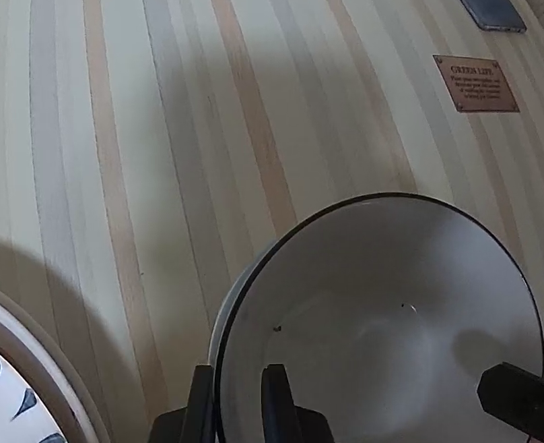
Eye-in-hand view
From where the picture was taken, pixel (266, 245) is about 0.213 m away.
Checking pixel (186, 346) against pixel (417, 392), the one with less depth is pixel (417, 392).
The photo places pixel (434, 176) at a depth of 0.246 m.
